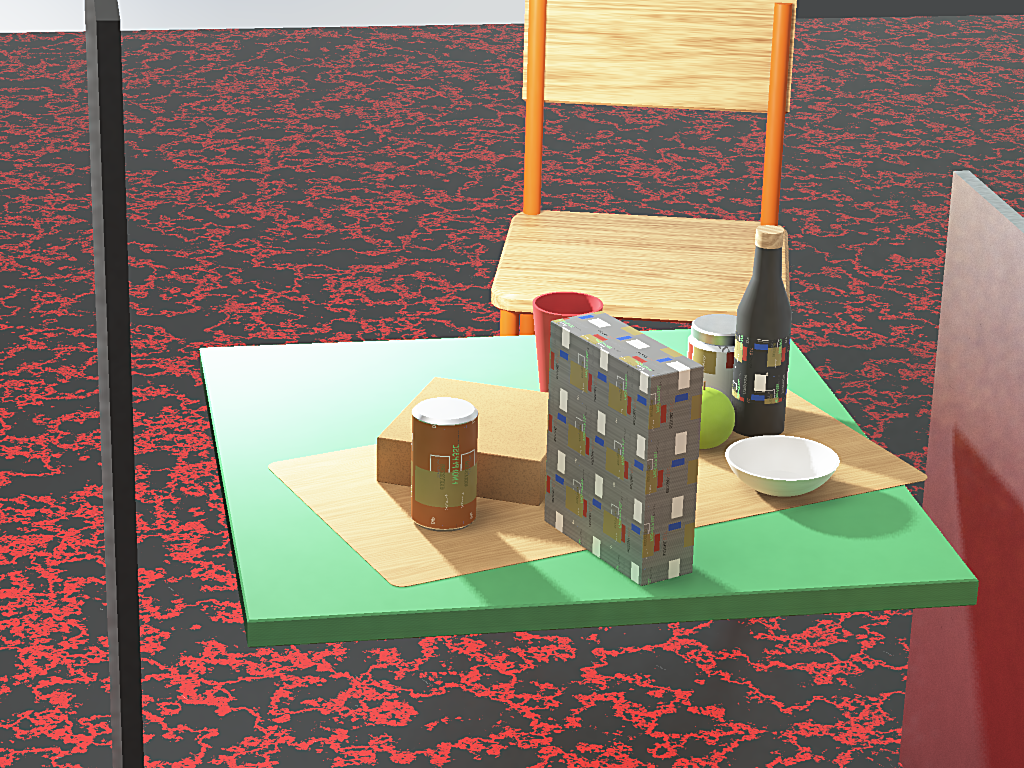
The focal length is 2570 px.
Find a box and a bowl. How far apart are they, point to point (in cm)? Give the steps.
Box: pixel (623, 446), depth ≈ 245.6 cm
Bowl: pixel (781, 464), depth ≈ 273.8 cm
Difference across the image ≈ 18.2 cm
Depth difference = 273.8 - 245.6 = 28.2 cm
Total distance = √(difference across the image² + depth difference²) = √(18.2² + 28.2²) = 33.6 cm
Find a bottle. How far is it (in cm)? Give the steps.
Position in the image: (762, 342)
Edge pixels: (756, 435), (770, 225)
Span in the image = √((770 - 756)² + (435 - 225)²) = 210 px
Physical span ≈ 23.4 cm
Depth = focal length × physical span / span in the image = 2570 × 23.4 / 210 = 286.4 cm
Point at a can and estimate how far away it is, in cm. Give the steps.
Position in the image: (444, 464)
Edge pixels: (443, 531), (445, 397)
Span in the image = √((445 - 443)² + (531 - 397)²) = 134 px
Physical span ≈ 13.4 cm
Depth = focal length × physical span / span in the image = 2570 × 13.4 / 134 = 257.0 cm
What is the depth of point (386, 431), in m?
2.69
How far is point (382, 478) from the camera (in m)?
2.69
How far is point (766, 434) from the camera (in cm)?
282.5
